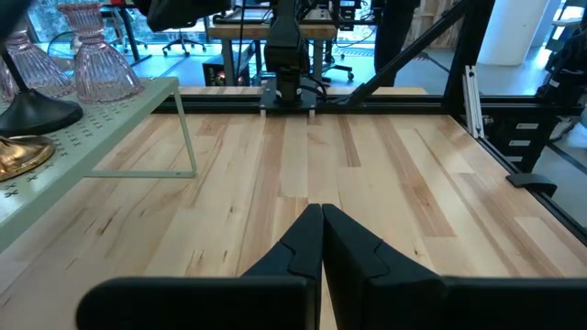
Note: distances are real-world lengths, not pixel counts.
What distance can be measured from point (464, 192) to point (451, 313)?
0.462 meters

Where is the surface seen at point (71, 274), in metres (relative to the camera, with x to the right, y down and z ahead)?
(-0.245, 0.116, 0.320)

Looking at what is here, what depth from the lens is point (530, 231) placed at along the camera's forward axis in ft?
1.210

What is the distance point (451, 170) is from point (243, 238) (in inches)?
13.88

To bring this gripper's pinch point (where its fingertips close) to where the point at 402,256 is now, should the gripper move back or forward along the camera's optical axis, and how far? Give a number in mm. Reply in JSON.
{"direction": "back", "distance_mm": 43}

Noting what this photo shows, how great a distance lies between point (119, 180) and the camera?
1.541ft

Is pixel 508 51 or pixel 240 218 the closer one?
pixel 240 218

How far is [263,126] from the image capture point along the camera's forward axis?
628 mm

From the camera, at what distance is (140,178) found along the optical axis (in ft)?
1.556

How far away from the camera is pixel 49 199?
0.195 metres

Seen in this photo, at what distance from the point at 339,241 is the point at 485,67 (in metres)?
4.529

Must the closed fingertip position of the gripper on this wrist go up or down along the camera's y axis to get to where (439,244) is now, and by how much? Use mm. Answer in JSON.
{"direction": "down", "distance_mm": 73}

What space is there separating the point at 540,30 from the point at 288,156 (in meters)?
4.725

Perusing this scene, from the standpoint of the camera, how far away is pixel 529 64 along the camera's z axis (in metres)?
3.788

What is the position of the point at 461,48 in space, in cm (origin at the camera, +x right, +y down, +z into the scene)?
(33.9, -24.5, 60.0)

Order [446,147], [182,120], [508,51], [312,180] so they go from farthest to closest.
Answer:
1. [508,51]
2. [446,147]
3. [312,180]
4. [182,120]

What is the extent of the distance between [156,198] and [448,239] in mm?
398

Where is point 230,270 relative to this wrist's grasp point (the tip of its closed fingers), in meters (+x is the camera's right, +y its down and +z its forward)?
(-0.081, 0.094, 0.216)

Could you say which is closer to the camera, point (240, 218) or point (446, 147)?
point (240, 218)

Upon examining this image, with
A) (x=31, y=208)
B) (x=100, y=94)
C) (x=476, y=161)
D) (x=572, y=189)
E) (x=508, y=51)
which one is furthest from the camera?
(x=508, y=51)

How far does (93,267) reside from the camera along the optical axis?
0.328m

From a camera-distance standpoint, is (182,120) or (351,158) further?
(351,158)

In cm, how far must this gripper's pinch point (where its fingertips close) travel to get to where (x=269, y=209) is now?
30.6

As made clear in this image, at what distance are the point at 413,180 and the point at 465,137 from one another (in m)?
0.213

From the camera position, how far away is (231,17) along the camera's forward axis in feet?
6.185

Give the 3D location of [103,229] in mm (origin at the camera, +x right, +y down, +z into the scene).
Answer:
(-246, 79, 377)

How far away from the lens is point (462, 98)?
2.118 ft
